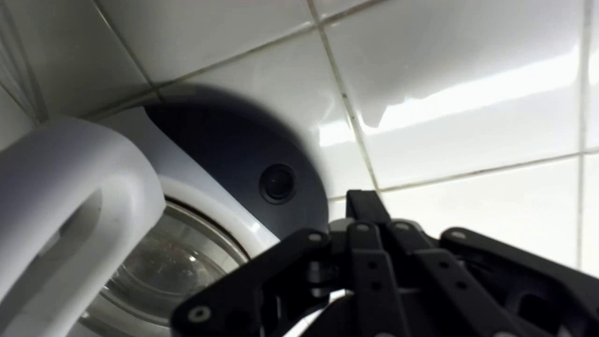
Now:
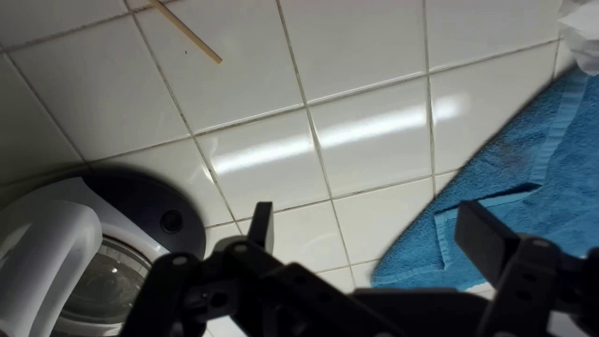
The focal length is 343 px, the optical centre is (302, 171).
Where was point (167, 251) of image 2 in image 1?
[269, 232]
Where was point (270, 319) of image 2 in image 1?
on the gripper
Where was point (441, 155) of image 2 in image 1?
out of view
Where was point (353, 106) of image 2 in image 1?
out of view
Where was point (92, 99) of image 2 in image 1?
out of view
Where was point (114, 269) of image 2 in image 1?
[191, 257]
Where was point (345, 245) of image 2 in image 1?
[580, 249]
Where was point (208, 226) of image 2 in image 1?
[332, 198]
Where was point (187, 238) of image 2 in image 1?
[301, 214]
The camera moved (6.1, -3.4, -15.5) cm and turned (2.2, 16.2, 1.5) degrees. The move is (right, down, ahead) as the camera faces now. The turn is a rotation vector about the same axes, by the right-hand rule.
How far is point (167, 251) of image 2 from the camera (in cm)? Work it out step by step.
Match in image 1: (269, 232)
Lens distortion: small
Corrected for the turn = (269, 232) rotated by (-2.2, -16.2, -1.5) degrees = (167, 253)
Parallax in y = 253 - 251 = 2 px, too small to triangulate
Depth: about 34.9 cm
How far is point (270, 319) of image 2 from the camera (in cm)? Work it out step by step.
Match in image 1: it moves with the camera, so can't triangulate
Depth: about 9.6 cm
